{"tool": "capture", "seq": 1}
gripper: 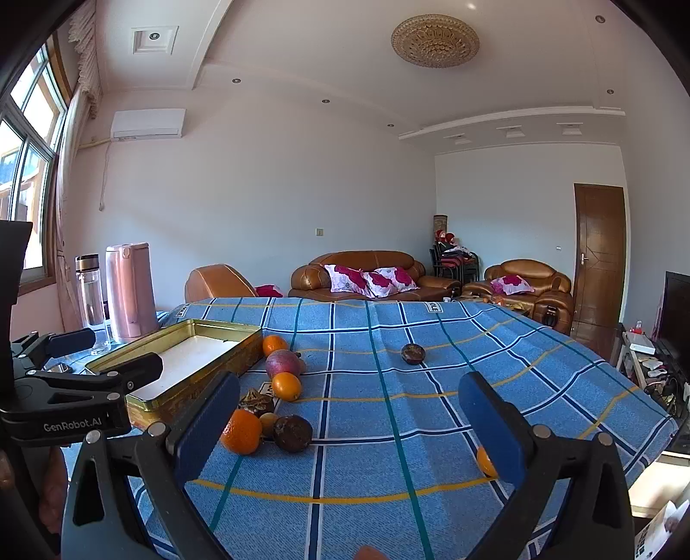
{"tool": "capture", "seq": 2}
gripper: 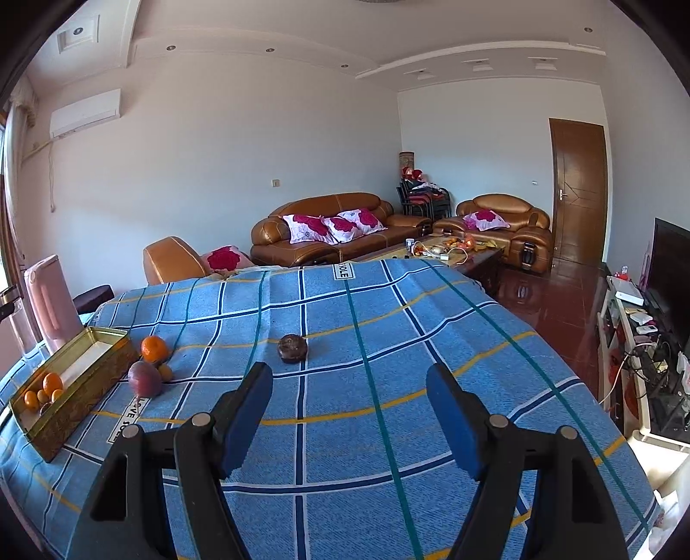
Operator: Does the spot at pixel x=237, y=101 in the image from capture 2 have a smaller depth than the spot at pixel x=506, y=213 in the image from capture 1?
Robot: Yes
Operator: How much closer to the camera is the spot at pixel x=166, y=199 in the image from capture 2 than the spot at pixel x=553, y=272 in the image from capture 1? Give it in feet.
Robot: 2.8 feet
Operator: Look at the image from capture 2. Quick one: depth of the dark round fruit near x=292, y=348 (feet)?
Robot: About 1.1 feet
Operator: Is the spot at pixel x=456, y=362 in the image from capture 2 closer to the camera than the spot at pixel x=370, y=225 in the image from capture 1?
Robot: Yes
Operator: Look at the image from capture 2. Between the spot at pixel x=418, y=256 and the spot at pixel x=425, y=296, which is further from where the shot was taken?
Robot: The spot at pixel x=418, y=256
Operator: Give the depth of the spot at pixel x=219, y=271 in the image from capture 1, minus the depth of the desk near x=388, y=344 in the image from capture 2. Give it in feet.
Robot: 4.0 feet
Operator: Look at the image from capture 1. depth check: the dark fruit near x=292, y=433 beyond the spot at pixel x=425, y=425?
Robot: No
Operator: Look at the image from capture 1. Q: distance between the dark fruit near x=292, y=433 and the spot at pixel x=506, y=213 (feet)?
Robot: About 14.8 feet
